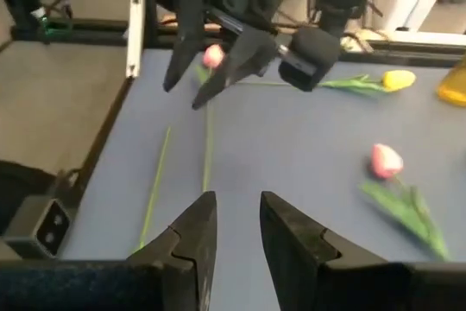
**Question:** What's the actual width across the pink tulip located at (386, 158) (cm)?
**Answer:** Approximately 3.6 cm.

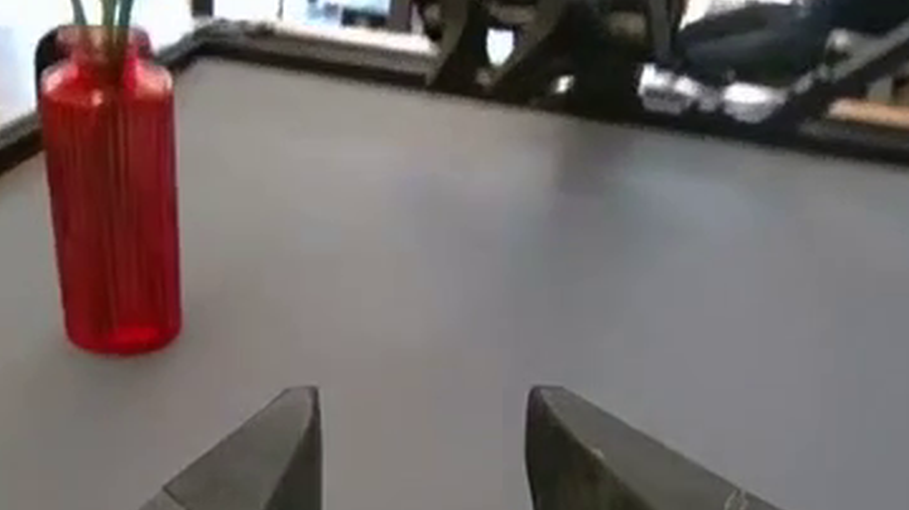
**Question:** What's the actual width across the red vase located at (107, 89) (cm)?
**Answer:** Approximately 4.9 cm.

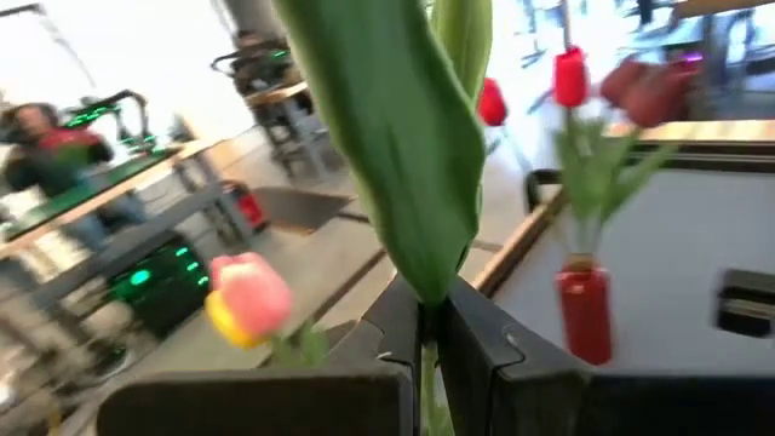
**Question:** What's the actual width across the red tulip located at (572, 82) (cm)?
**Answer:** Approximately 2.5 cm.

